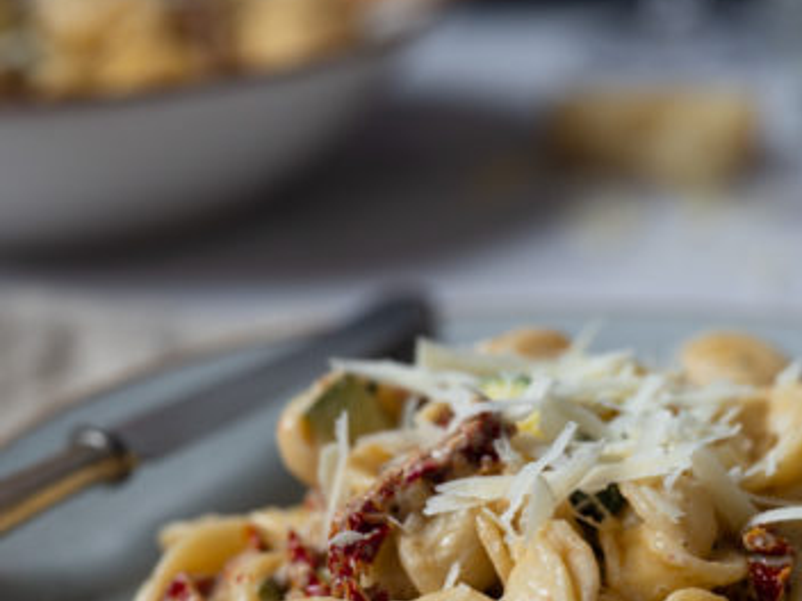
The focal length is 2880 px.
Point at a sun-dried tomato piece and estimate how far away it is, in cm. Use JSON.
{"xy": [404, 501], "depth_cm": 43.7}
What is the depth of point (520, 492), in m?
0.423
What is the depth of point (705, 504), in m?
0.432
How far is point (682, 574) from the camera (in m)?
0.425
